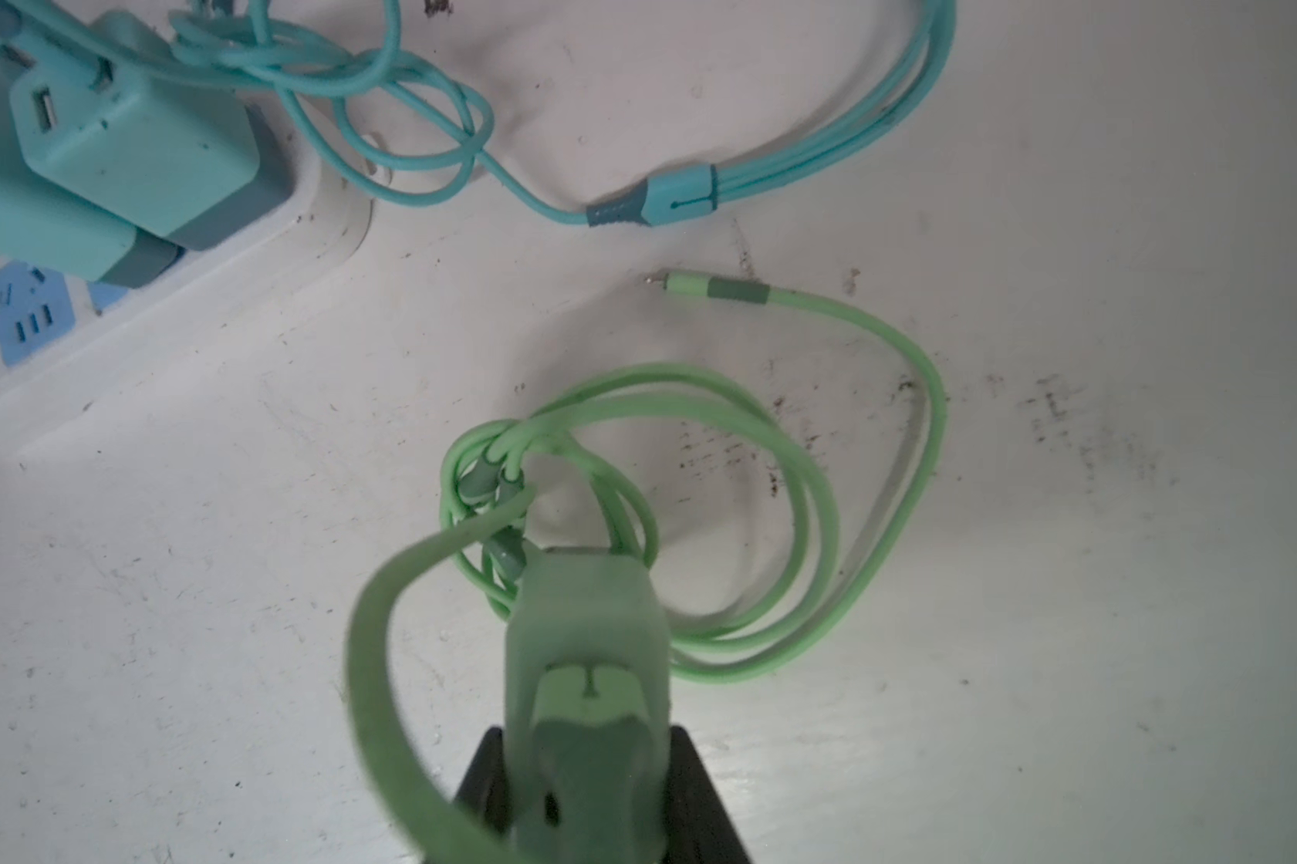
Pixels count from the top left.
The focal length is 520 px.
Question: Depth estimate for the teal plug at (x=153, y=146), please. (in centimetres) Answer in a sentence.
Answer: The camera is 13 cm from the teal plug at (x=153, y=146).

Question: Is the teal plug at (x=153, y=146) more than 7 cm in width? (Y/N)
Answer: N

